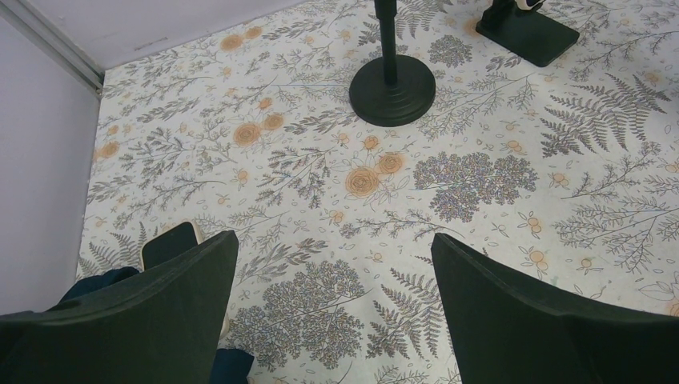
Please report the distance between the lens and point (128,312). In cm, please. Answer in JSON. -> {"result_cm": 7.3}
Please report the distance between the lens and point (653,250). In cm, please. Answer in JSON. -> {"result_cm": 31.8}
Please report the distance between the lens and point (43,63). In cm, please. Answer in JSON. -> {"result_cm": 53.0}
